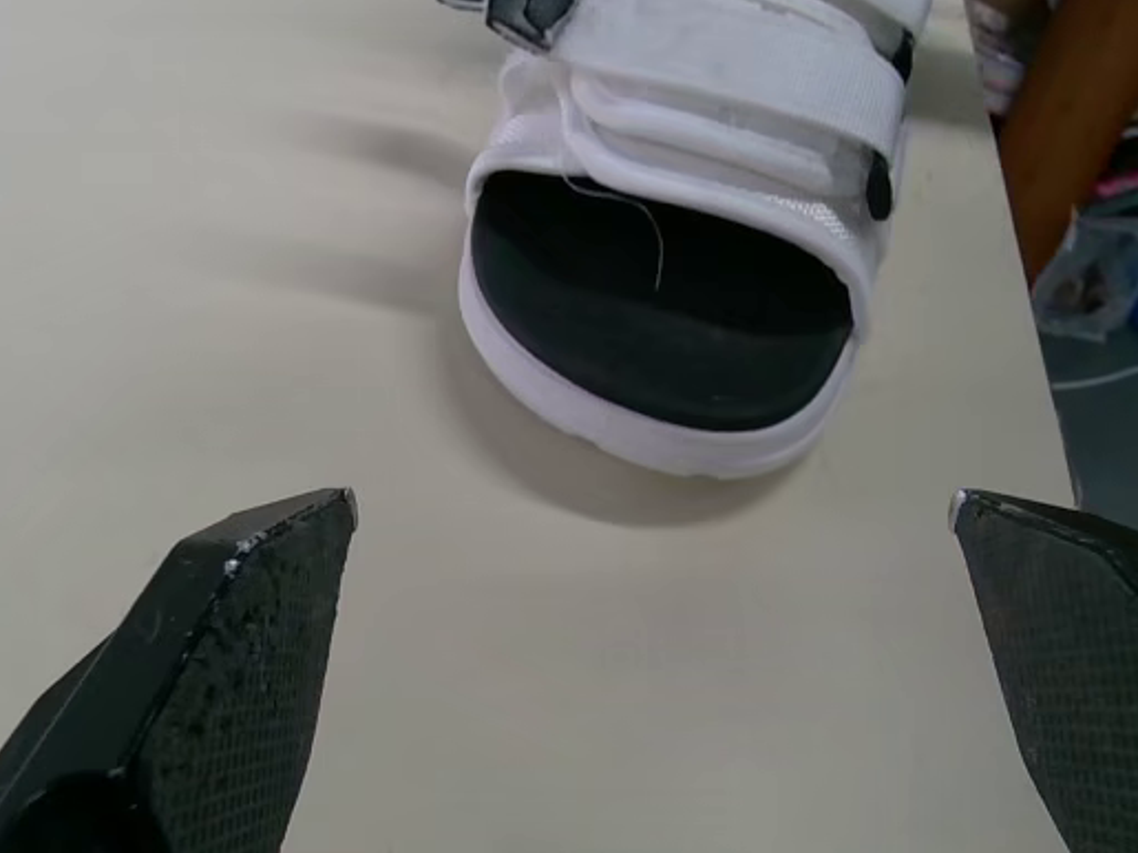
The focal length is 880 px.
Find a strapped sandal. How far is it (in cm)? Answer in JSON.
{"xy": [690, 184], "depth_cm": 16.2}
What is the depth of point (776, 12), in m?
0.17
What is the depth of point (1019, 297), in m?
0.24
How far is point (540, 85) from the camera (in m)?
0.18
